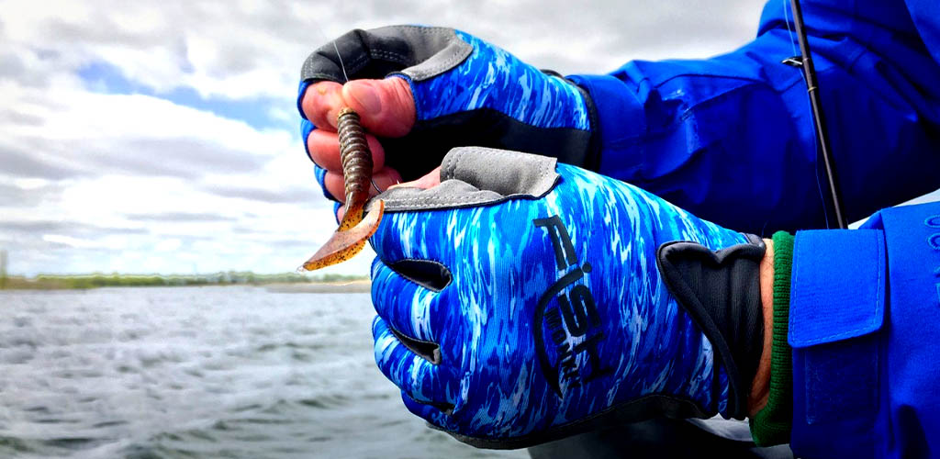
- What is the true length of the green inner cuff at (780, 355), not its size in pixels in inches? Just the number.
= 2.8
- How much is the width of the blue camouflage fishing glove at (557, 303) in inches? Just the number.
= 3.7
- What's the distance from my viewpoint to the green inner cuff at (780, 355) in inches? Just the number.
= 8.7
